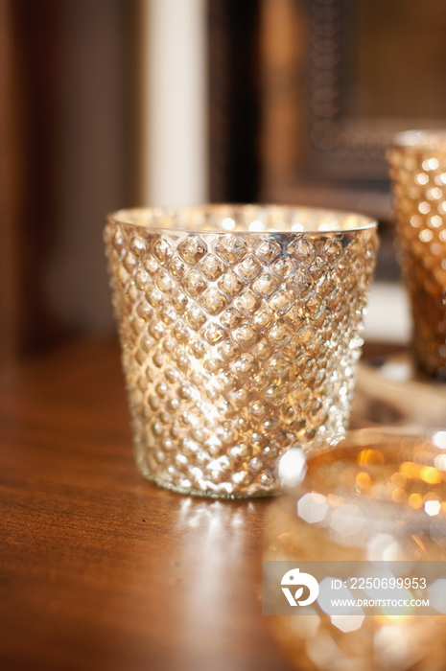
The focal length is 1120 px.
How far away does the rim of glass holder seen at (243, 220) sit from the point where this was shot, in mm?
349 mm
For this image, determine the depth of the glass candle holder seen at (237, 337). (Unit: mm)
284 mm
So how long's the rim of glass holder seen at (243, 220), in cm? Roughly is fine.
8 cm
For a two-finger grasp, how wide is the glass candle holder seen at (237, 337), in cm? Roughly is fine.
8 cm
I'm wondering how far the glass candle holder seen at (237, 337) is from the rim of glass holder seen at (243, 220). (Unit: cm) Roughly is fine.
7 cm
